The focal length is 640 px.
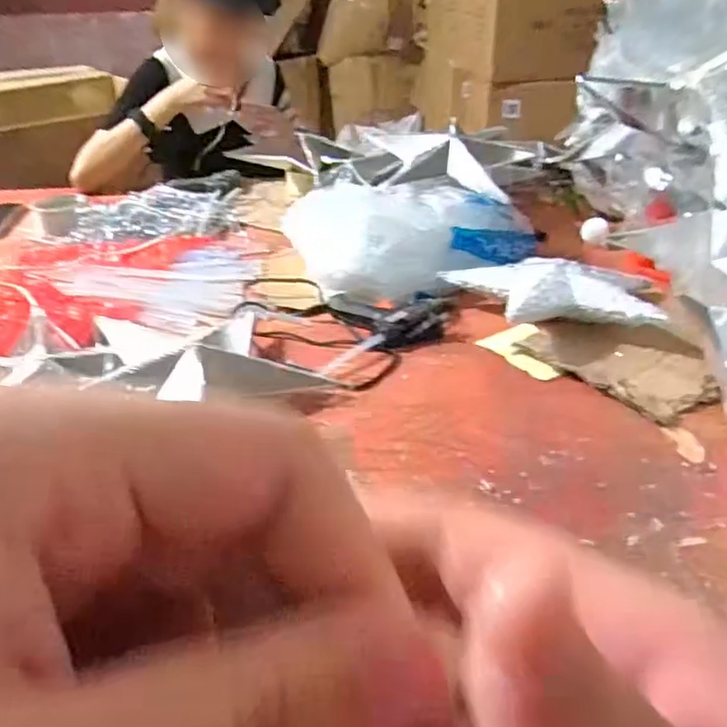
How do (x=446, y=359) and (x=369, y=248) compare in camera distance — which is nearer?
(x=446, y=359)

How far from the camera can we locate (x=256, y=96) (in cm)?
130.3

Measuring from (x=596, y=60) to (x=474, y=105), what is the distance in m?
1.12

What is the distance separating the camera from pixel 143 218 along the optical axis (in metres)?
0.98

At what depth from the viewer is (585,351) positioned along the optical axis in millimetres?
711

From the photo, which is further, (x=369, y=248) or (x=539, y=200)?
(x=539, y=200)

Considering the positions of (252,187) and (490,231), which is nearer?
(490,231)

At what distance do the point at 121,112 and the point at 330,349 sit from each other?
812mm

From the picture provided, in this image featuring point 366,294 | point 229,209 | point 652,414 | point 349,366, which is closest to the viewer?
point 652,414

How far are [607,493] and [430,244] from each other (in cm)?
37.8

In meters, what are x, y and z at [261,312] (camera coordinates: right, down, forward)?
(-0.121, -0.061, 0.759)

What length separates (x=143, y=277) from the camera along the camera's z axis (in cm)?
85.3

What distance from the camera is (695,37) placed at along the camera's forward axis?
0.77m

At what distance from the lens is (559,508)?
0.48 m

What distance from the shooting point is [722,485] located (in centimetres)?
49.7

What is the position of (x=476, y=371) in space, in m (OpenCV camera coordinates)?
(0.115, 0.008, 0.647)

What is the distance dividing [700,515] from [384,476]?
9.41 inches

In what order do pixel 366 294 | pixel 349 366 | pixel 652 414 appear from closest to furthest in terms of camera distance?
pixel 652 414, pixel 349 366, pixel 366 294

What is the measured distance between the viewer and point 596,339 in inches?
28.24

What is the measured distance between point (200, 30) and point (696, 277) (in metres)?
0.96

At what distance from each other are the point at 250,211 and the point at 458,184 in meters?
0.36

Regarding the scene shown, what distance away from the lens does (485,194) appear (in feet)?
2.71

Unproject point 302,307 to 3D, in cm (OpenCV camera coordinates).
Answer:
(-7.4, -6.8, 77.1)
